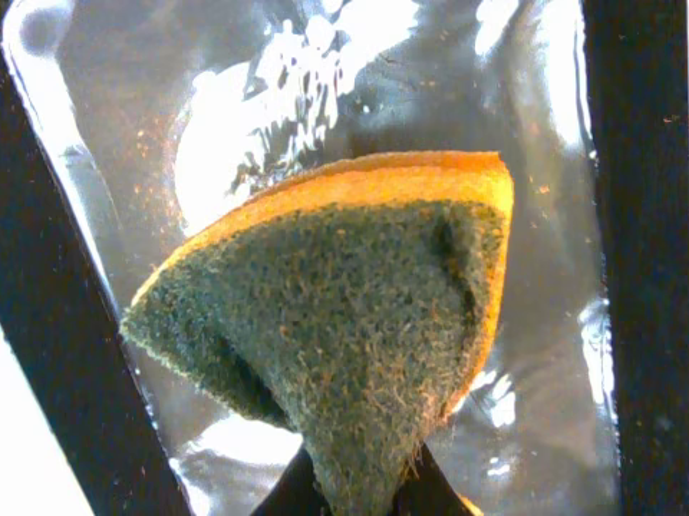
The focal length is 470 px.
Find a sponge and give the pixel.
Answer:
(338, 301)

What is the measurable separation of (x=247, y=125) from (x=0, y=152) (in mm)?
70

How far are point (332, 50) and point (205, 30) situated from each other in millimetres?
38

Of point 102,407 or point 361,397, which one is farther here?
point 102,407

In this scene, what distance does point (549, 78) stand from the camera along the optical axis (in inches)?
5.43

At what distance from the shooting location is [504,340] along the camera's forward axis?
17.2cm

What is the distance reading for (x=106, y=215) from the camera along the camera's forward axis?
0.508ft

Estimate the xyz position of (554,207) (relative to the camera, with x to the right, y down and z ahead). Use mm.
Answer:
(70, -17, 152)

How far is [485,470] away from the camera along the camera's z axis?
0.187 m

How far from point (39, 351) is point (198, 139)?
3.10 inches

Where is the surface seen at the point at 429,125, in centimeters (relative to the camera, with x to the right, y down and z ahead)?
(2.7, -4.2, 14.6)

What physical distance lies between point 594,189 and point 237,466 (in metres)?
0.165

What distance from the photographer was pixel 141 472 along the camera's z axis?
170 millimetres

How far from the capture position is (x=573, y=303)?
162mm

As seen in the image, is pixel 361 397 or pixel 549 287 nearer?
pixel 361 397

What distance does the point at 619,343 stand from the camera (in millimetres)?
157

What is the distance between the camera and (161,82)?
0.472 ft
